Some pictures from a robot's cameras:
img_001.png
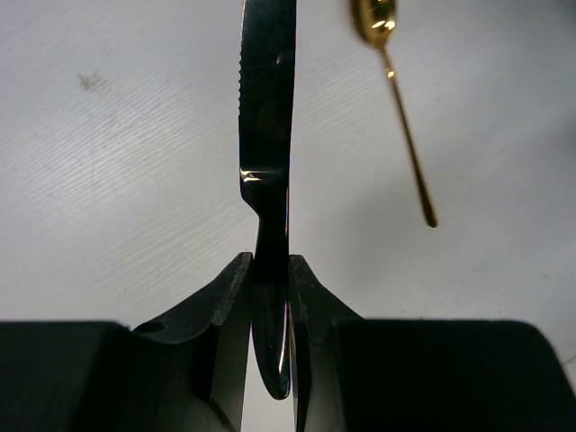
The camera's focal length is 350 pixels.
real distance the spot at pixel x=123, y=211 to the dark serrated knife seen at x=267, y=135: 193 millimetres.
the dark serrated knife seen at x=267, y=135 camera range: 124 millimetres.
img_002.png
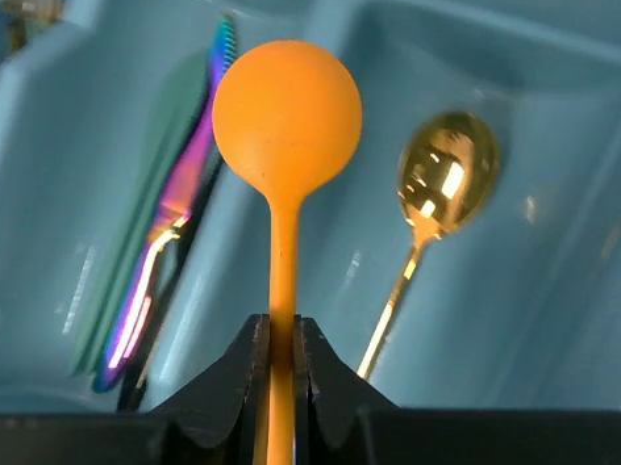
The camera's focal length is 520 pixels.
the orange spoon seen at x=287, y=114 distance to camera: 135 millimetres.
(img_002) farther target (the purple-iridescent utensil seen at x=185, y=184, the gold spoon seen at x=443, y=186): The purple-iridescent utensil.
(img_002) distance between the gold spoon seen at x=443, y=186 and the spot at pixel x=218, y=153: 116 millimetres.
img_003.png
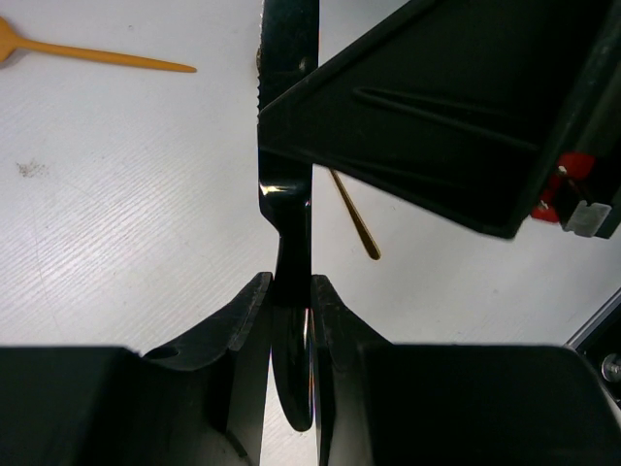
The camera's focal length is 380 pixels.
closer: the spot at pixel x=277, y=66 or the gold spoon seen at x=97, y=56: The spot at pixel x=277, y=66.
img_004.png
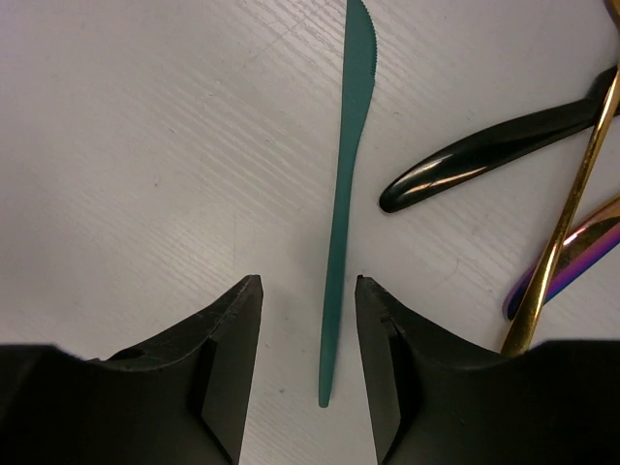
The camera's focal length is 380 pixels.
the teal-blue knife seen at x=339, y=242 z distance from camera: 176 millimetres.
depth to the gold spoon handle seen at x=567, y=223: 163 millimetres.
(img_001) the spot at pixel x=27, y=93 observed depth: 253 millimetres.
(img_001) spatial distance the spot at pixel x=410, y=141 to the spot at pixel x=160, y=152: 200 millimetres.
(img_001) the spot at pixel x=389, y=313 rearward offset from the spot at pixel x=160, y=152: 43 millimetres.
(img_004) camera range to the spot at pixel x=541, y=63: 156 millimetres.
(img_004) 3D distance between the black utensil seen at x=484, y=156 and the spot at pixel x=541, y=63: 43 millimetres.
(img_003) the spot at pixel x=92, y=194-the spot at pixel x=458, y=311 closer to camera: The spot at pixel x=92, y=194.
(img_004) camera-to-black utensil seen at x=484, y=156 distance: 161 millimetres.
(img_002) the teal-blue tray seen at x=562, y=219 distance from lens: 205 millimetres.
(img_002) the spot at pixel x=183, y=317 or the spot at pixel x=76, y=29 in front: The spot at pixel x=183, y=317.
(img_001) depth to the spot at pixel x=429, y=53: 278 millimetres.
